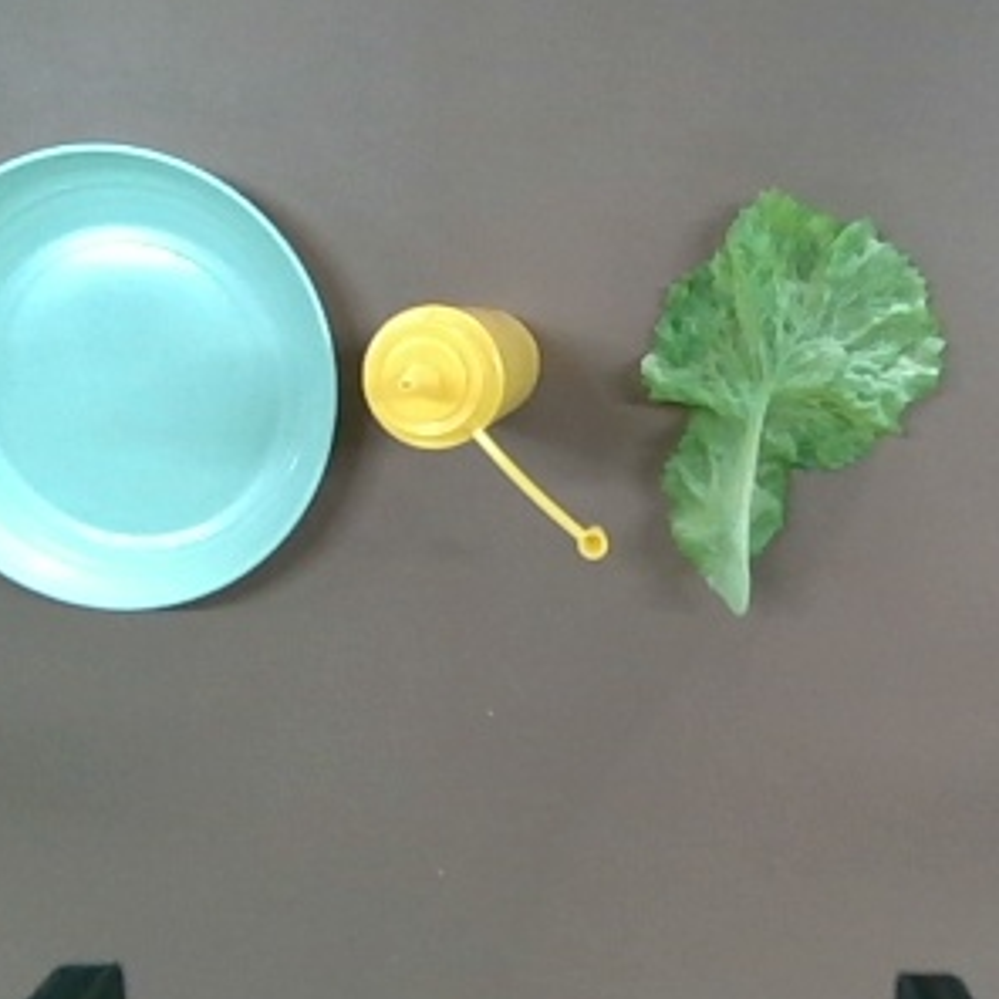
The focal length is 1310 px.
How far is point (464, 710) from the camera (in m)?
0.603
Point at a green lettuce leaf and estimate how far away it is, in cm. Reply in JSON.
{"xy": [798, 339], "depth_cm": 54.7}
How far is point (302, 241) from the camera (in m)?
0.569
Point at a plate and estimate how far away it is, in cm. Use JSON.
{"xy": [109, 379], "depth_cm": 57.8}
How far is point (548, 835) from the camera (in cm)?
61.2
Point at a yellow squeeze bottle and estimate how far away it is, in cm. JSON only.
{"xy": [447, 369], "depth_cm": 42.8}
